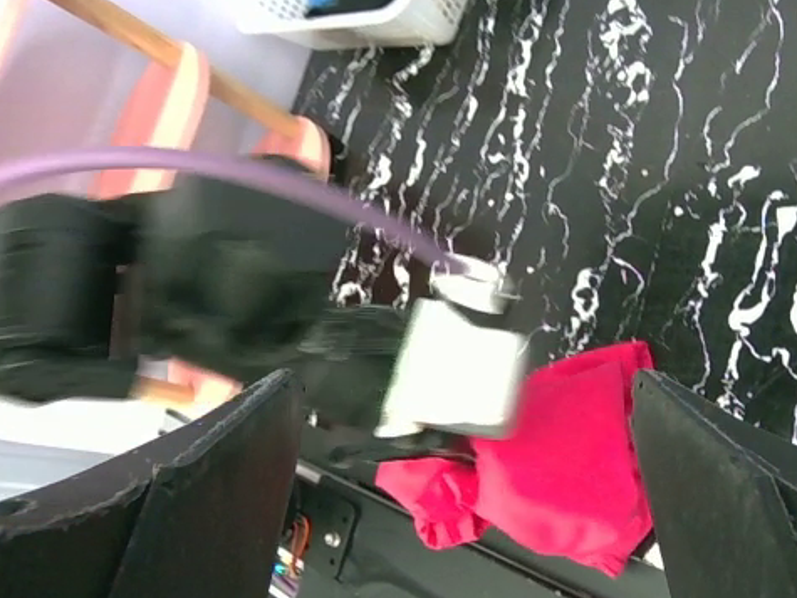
The Euclidean distance from the gripper fingertips to the red cloth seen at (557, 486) is 0.235m.
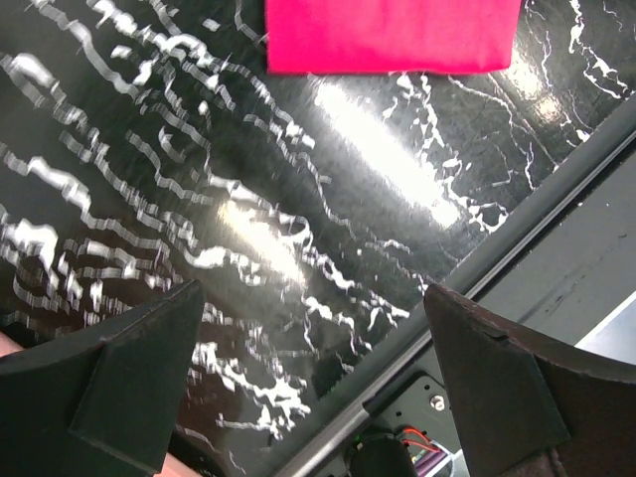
The Euclidean distance from the gripper fingertips to the red cloth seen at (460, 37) is 0.228m.
